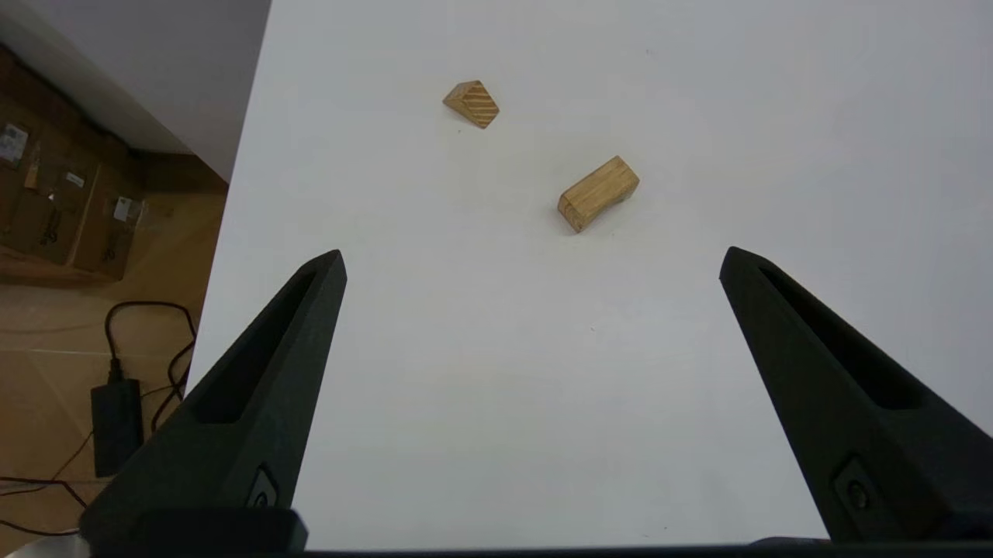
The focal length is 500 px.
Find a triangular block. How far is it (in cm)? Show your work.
Pixel: (472, 102)
Endpoints: (455, 86), (491, 122)
Apparent span = √((491 − 455)² + (122 − 86)²) = 51 px
Real span ≈ 4.5 cm
Distance = focal length × real span / apparent span = 500 × 4.5 / 51 = 44.1 cm
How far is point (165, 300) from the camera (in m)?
1.147
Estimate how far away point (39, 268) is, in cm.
101.4
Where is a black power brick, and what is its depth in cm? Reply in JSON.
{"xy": [116, 421], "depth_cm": 105.7}
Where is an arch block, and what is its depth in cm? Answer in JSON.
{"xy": [599, 193], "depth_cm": 40.2}
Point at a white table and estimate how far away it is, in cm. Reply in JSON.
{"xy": [505, 403], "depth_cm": 38.5}
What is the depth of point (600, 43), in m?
0.477
